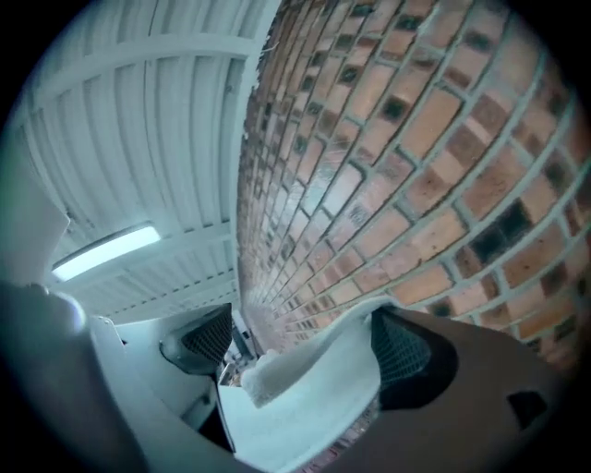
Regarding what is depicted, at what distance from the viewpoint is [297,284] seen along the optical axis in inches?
21.64

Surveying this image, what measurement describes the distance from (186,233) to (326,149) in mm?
1758

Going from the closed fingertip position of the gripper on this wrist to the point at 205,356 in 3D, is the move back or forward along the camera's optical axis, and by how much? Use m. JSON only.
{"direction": "back", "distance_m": 0.055}

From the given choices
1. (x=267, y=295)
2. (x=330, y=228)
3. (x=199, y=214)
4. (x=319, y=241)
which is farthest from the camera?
(x=199, y=214)

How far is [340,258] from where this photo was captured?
0.334m

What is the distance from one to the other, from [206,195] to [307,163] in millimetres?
1313

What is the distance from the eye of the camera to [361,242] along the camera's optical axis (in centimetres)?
27.5

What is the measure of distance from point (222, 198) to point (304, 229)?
131.7 cm

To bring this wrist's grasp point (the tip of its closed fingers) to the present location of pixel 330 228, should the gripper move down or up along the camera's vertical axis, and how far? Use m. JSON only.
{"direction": "up", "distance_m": 0.080}

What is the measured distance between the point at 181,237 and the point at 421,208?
6.296ft

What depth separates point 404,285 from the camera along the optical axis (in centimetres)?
21.7

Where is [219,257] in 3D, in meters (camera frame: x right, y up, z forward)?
(-1.323, -0.293, 2.135)

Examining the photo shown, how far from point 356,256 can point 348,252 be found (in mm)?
22

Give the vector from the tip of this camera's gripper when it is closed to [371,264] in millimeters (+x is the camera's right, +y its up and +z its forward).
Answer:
(158, 1, 160)

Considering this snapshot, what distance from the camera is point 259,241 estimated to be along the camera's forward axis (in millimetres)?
768

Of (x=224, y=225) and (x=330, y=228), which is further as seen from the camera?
(x=224, y=225)

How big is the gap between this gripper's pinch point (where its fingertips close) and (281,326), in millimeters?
1060

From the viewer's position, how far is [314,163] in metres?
0.310

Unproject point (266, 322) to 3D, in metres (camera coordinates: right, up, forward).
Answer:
(-0.359, -0.930, 1.403)

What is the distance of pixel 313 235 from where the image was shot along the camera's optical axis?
391mm

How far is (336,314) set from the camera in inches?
15.87

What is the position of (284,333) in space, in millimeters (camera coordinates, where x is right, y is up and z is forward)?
(-104, -708, 940)

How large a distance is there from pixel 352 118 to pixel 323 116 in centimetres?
7.6

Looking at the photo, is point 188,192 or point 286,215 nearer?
point 286,215

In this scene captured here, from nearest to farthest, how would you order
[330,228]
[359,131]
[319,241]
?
[359,131], [330,228], [319,241]

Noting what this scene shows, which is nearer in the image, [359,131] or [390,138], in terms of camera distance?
[390,138]

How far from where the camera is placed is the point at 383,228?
0.749 ft
